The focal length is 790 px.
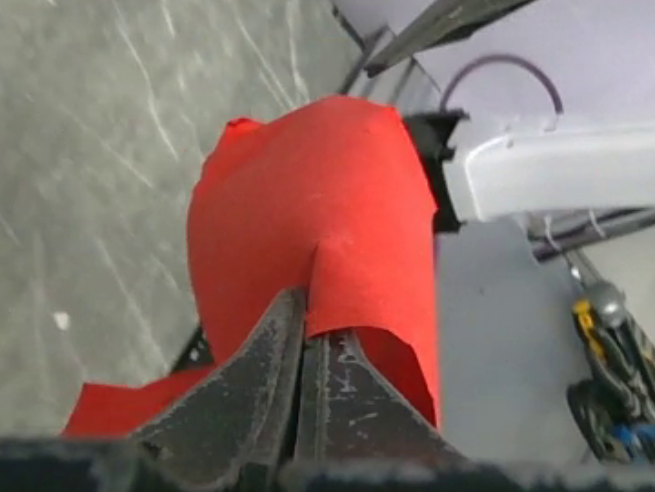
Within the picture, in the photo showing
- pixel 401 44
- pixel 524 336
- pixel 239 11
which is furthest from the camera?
pixel 524 336

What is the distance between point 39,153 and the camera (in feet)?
1.570

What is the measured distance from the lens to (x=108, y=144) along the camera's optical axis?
1.695 feet

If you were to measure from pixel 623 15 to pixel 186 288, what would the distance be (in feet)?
1.575

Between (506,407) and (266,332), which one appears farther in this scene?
(506,407)

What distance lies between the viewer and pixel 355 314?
0.127m

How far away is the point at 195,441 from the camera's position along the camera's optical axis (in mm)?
79

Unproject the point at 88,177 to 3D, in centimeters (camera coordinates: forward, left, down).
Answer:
(49.9, 15.1, -4.4)

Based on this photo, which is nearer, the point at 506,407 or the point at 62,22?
the point at 62,22

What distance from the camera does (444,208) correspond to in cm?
51.7

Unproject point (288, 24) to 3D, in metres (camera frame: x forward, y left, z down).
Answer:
(0.697, 0.035, -0.198)

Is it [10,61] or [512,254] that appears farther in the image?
[512,254]

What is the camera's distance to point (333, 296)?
13.2cm

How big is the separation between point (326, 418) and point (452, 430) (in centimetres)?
61.5

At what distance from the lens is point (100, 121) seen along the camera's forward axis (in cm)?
51.8

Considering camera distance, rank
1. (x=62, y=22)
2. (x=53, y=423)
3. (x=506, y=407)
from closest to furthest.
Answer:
(x=53, y=423) → (x=62, y=22) → (x=506, y=407)

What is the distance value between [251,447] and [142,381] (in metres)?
0.422

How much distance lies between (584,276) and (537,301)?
0.120 meters

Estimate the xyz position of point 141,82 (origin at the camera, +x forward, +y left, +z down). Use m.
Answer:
(0.554, 0.132, -0.115)

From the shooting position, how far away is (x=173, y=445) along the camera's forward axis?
0.078 metres

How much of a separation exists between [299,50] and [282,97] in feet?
0.208

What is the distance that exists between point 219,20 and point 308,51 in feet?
0.335

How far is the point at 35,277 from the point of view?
0.454 metres
